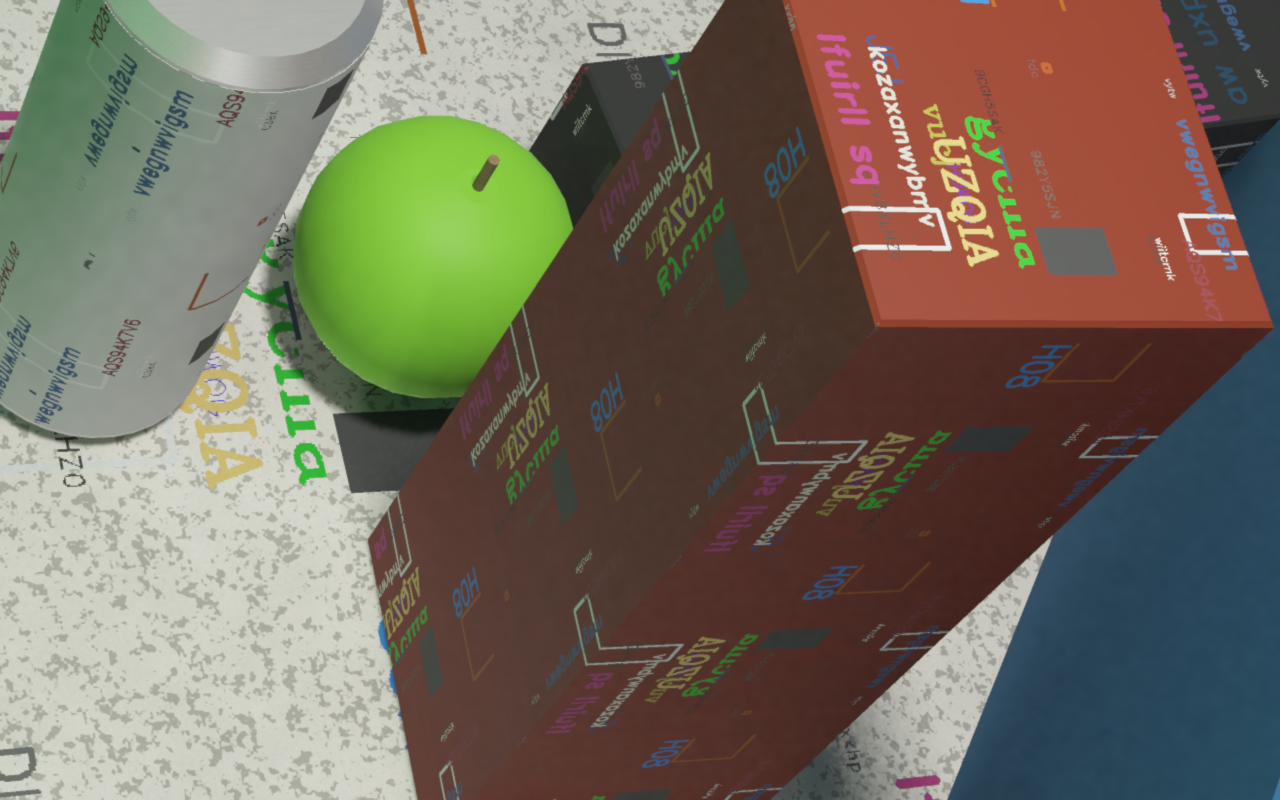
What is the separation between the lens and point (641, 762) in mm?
577

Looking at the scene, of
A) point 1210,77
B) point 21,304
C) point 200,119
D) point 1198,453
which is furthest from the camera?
point 1210,77

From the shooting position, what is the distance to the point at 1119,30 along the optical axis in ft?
1.573

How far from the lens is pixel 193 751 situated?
588 millimetres

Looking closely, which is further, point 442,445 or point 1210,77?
point 1210,77

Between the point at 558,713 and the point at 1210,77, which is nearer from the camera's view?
the point at 558,713

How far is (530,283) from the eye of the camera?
615 millimetres

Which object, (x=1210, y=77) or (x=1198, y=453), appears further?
(x=1210, y=77)

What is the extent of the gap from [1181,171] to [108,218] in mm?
197

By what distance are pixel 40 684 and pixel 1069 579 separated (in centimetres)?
22.6

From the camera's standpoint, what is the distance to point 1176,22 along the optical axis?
729 mm

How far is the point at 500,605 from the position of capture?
0.560 metres

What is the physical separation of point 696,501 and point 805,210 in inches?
2.32

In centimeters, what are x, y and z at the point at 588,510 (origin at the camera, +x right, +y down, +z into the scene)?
(-0.9, 1.9, 52.3)

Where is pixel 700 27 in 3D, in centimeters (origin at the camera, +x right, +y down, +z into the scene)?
(1.5, -9.2, 73.4)

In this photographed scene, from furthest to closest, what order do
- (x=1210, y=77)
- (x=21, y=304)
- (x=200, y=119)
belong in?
(x=1210, y=77) > (x=21, y=304) > (x=200, y=119)

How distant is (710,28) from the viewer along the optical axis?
0.478 metres

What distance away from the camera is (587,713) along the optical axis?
0.546 meters

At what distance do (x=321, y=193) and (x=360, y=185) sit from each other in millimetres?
11

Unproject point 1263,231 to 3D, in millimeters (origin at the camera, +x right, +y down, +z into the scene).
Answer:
(141, -38, 675)

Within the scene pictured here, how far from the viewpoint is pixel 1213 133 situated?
72.0cm

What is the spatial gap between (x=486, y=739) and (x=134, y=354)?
4.03 inches

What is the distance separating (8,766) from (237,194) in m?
0.123
